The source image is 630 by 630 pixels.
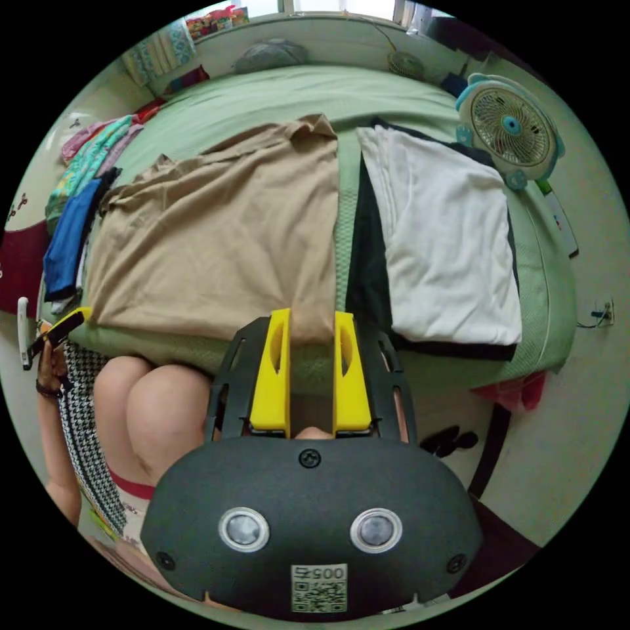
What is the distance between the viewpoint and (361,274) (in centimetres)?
18.2

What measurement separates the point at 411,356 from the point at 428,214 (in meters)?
0.170

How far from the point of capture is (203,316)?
182 millimetres

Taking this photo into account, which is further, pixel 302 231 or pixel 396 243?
pixel 302 231

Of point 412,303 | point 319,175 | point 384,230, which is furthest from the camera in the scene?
point 319,175

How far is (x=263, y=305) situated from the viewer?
188 mm

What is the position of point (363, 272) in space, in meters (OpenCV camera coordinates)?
(0.048, -0.048, 0.181)

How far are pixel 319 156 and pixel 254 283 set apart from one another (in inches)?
8.53

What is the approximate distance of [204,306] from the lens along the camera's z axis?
18.8 centimetres

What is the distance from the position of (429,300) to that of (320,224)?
147 millimetres

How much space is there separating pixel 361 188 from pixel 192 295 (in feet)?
0.839

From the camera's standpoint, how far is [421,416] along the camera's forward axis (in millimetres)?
673

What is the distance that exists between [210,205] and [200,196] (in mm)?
25

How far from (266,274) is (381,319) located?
12.8cm

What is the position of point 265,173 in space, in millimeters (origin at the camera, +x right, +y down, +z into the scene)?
(-74, -211, 212)

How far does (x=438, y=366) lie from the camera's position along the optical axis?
20.2 centimetres

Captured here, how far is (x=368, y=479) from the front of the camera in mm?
40

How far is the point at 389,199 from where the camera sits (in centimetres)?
17.8

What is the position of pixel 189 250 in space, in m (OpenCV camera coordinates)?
(-0.175, -0.094, 0.207)

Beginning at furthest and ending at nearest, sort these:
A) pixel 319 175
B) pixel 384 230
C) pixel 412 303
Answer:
1. pixel 319 175
2. pixel 384 230
3. pixel 412 303

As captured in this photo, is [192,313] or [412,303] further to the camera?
[192,313]

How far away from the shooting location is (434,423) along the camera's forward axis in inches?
26.26
